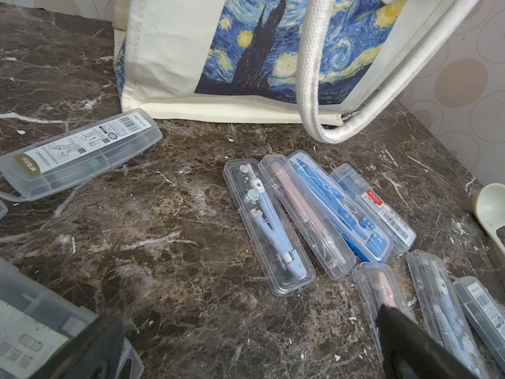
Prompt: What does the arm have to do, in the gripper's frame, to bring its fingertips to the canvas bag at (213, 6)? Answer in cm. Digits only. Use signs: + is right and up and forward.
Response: [-3, +11, +17]

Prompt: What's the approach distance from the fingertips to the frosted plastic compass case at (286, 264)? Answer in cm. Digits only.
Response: 11

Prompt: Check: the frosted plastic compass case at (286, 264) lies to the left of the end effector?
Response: no

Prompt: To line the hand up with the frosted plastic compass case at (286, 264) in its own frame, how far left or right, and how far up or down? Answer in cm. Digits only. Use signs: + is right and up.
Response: [+3, -8]

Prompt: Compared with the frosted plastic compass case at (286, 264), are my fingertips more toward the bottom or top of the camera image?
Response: bottom

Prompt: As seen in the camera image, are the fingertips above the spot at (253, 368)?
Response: yes

